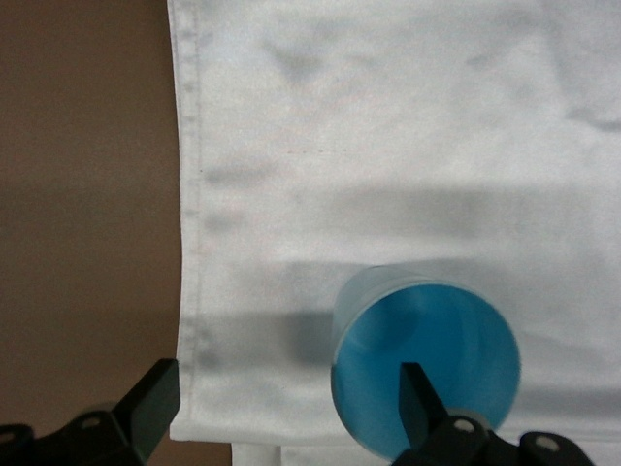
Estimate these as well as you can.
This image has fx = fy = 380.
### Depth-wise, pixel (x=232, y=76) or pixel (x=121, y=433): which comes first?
pixel (x=121, y=433)

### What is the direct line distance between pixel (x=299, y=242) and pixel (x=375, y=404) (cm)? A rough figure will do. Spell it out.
ten centimetres

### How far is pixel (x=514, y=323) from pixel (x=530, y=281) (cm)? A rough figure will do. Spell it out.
three centimetres

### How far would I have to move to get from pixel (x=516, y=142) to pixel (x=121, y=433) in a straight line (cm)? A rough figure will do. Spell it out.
twenty-four centimetres

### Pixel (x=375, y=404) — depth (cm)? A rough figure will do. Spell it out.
eighteen centimetres

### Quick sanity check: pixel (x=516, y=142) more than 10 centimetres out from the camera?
yes

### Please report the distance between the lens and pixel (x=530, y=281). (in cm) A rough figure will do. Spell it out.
twenty-three centimetres

